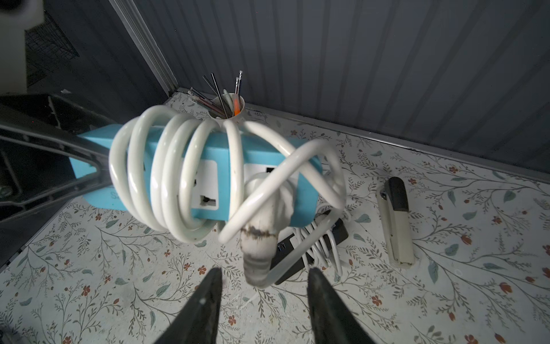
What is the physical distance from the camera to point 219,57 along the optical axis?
580 mm

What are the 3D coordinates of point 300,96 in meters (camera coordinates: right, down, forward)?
(0.096, -0.193, 0.554)

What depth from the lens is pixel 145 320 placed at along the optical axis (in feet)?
1.20

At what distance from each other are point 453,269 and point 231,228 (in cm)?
43.7

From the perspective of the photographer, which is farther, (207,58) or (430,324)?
(207,58)

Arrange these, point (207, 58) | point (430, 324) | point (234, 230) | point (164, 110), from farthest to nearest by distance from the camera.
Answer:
point (207, 58), point (430, 324), point (164, 110), point (234, 230)

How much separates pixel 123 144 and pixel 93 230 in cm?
54.5

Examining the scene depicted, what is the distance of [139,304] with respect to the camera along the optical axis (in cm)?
38.2

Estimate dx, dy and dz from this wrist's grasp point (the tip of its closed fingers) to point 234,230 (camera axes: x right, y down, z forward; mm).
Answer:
(-17, -21, 3)

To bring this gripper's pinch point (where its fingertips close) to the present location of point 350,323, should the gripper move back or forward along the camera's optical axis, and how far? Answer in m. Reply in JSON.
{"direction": "back", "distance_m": 0.034}

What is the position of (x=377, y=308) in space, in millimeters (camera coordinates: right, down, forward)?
(186, 217, 323)

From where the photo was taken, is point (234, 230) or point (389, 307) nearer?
point (234, 230)

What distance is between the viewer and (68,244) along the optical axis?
47.6cm

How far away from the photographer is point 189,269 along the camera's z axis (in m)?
0.40

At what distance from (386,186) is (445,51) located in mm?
240

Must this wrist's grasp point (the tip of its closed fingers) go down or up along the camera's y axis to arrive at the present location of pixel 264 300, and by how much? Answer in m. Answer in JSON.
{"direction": "down", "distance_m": 0.175}

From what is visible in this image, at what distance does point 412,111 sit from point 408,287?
1.122 feet

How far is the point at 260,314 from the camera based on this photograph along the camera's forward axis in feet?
1.13

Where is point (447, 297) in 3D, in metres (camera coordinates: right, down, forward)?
(0.298, 0.196, 0.316)

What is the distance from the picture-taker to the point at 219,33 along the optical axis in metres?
0.52

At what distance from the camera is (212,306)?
79 mm

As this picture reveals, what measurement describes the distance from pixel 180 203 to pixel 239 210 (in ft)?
0.11

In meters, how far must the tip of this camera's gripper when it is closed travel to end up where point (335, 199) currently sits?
0.05

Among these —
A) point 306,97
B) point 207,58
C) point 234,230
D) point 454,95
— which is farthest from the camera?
point 207,58

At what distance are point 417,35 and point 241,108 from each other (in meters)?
0.37

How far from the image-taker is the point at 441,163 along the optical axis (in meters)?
0.43

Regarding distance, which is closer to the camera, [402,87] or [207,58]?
[402,87]
